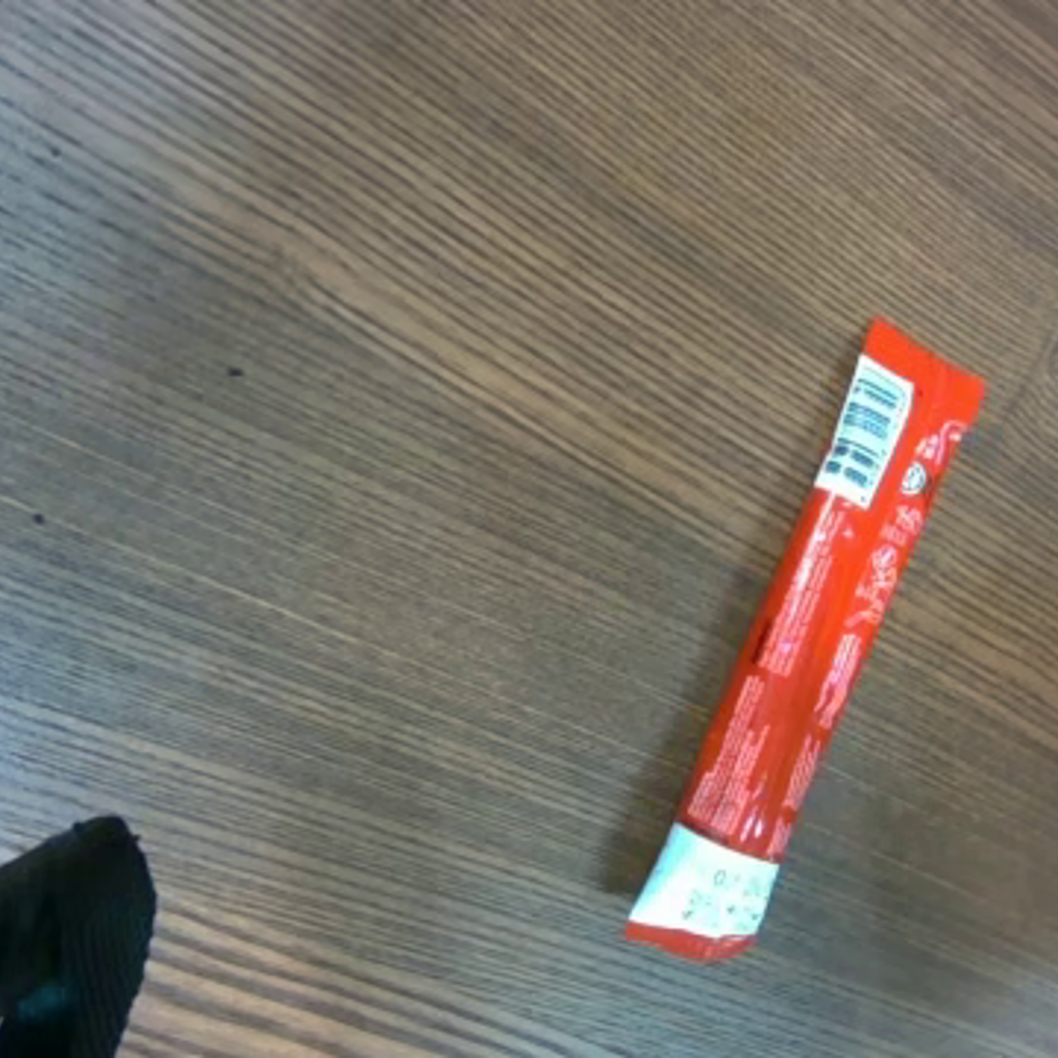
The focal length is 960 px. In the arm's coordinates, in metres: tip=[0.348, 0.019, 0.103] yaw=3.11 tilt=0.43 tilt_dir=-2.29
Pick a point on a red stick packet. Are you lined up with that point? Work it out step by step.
Red stick packet: at (909, 407)
Where the gripper would land: (473, 615)
Offset right in the picture ≈ 0.104 m
Offset up in the picture ≈ 0.046 m
Picture right, in the arm's axes = (cos(yaw), sin(yaw)) = (cos(3.11), sin(3.11)) = (-1.000, 0.032)
Picture up, in the arm's axes = (-sin(yaw), cos(yaw)) = (-0.032, -1.000)
Move = offset right × picture right + offset up × picture up = 0.104 × (-1.000, 0.032) + 0.046 × (-0.032, -1.000) = (-0.105, -0.043) m
New position = tip + move = (0.348, 0.019) + (-0.105, -0.043) = (0.243, -0.024) m
Length of the move = √((-0.105)² + (-0.043)²) = 0.113 m
Lined up (within 0.02 m)? 0.113 ≥ 0.02, so no
